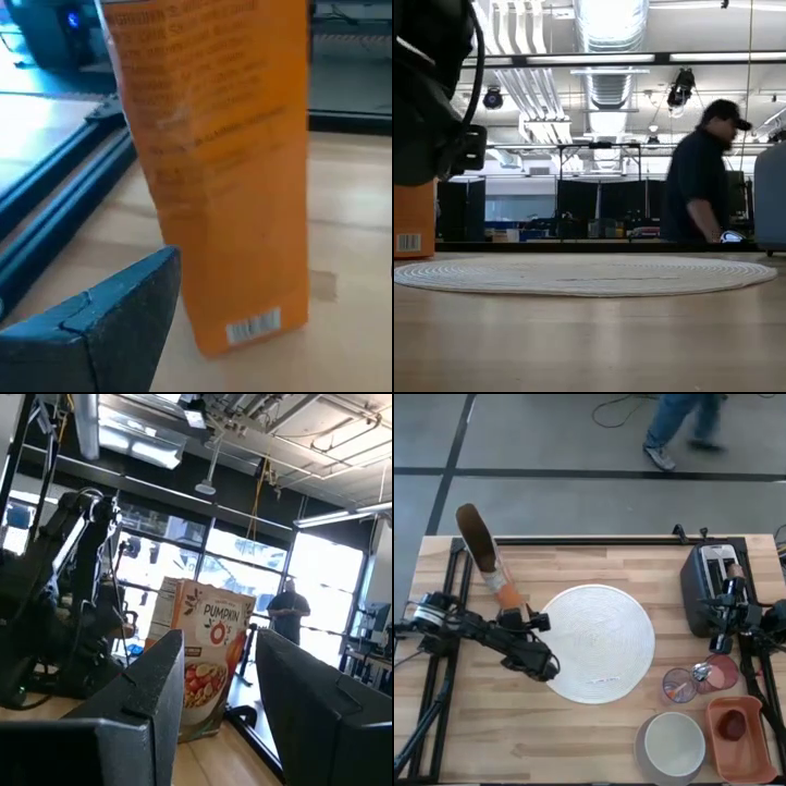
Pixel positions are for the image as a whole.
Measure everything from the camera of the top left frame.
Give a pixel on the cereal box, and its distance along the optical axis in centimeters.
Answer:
(220, 163), 12.6 centimeters

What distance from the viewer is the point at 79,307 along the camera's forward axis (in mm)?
71

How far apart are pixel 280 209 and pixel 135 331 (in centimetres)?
8.3

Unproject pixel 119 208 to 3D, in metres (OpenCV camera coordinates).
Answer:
(-0.064, 0.011, 0.316)

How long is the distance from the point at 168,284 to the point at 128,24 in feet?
0.236

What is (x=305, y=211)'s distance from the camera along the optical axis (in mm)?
146

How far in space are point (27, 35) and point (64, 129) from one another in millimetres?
3821

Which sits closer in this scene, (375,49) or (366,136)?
(366,136)

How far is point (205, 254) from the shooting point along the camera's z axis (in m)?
0.147

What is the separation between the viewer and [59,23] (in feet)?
11.325

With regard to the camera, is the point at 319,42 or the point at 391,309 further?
the point at 319,42

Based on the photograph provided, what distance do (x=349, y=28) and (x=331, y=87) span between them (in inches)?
33.53

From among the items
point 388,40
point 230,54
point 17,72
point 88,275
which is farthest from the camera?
point 17,72

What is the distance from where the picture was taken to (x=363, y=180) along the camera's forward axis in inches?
11.61

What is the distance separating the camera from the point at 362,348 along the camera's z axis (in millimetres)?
184

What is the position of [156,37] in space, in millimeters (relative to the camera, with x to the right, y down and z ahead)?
(-11, -45, 102)

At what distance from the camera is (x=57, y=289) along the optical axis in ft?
0.849

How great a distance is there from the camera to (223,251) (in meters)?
0.148
